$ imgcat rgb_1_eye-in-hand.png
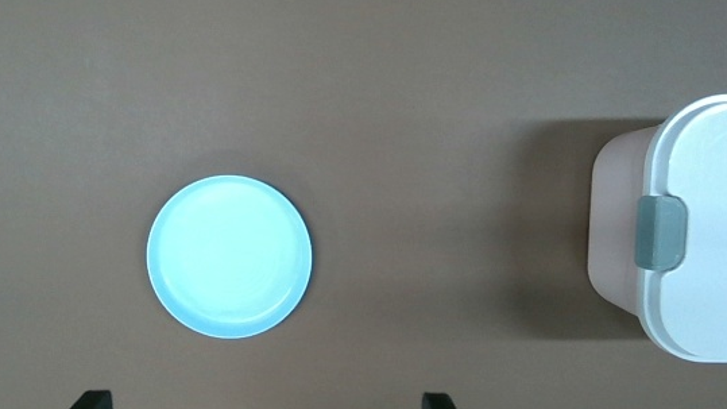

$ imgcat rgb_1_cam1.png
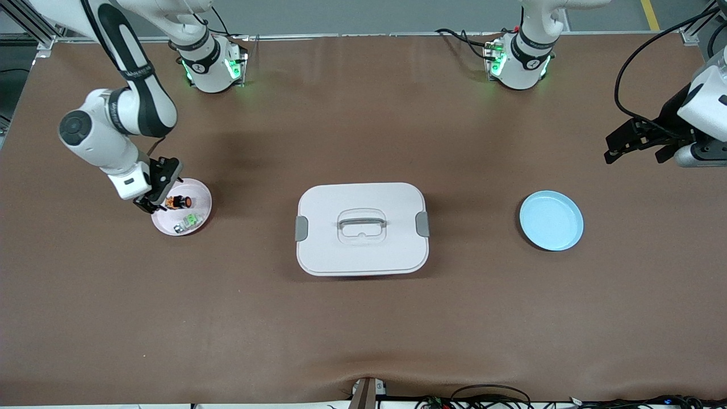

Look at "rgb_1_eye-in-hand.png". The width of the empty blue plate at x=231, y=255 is 0.19 m.
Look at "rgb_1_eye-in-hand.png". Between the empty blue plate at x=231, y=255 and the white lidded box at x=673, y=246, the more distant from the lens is the empty blue plate.
